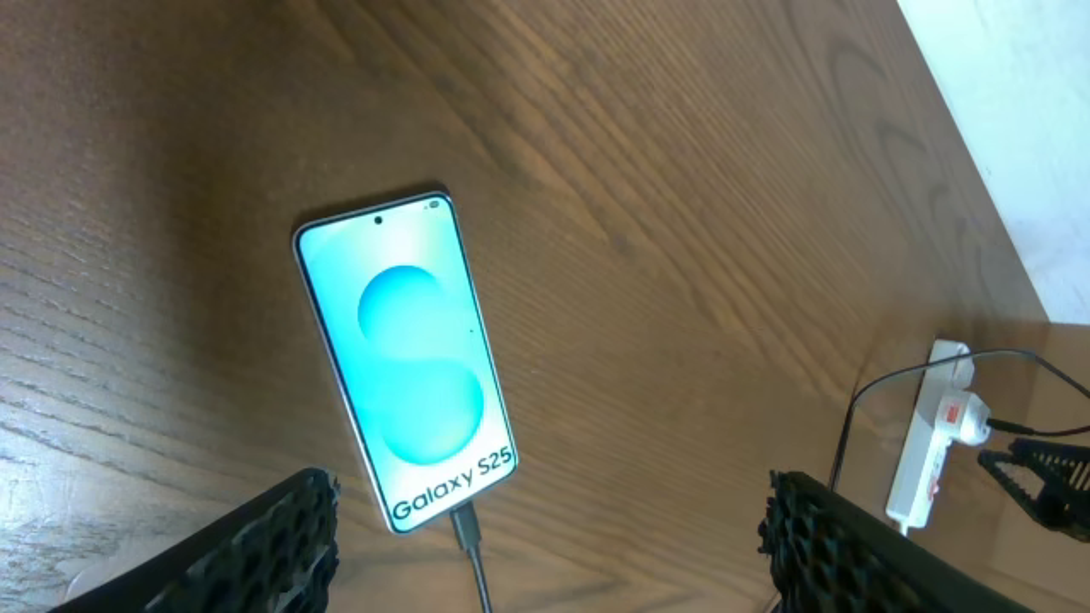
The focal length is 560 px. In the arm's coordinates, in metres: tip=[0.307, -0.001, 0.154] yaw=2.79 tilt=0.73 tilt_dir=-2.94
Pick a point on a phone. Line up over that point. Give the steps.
Phone: pixel (380, 256)
Where the gripper would land: (303, 358)
Gap right in the picture ≈ 0.029 m
Gap up in the picture ≈ 0.040 m
Picture right, in the arm's axes = (cos(yaw), sin(yaw)) = (cos(2.79), sin(2.79)) = (-0.939, 0.344)
Picture up, in the arm's axes = (-sin(yaw), cos(yaw)) = (-0.344, -0.939)
Move = gap right · picture right + gap up · picture up = 0.029 · (-0.939, 0.344) + 0.040 · (-0.344, -0.939) = (-0.041, -0.028) m
New position = tip + move = (0.307, -0.001) + (-0.041, -0.028) = (0.266, -0.029) m
Distance to move = √((-0.041)² + (-0.028)²) = 0.050 m
Lined up to begin with (within 0.02 m)? 0.050 ≥ 0.02, so no
